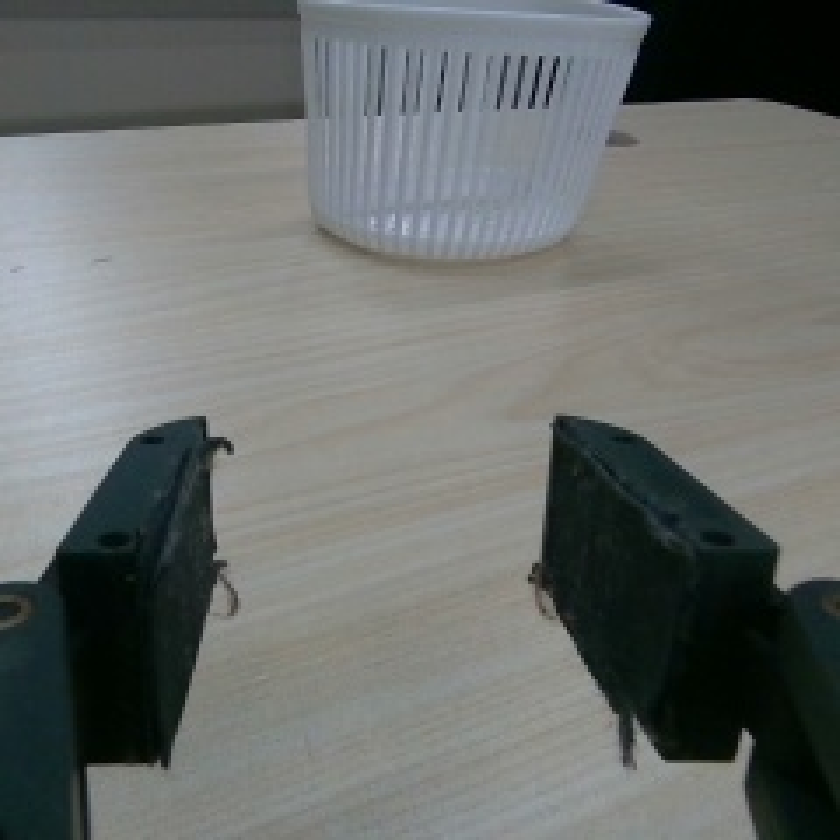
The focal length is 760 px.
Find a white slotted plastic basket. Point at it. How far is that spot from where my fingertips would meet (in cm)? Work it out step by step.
Where the fingertips would meet: pixel (386, 471), depth ≈ 11.4 cm
White slotted plastic basket: pixel (463, 92), depth ≈ 27.5 cm
Ahead = object depth − fingertip depth = 27.5 − 11.4 = 16.1 cm
Right of the fingertips ≈ 4.2 cm
Down from the fingertips ≈ -12.7 cm
Distance = √(ahead² + right² + down²) = √(16.1² + 4.2² + (-12.7)²) = 20.9 cm
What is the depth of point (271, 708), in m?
0.15
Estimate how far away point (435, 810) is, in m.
0.13
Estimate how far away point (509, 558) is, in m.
0.18
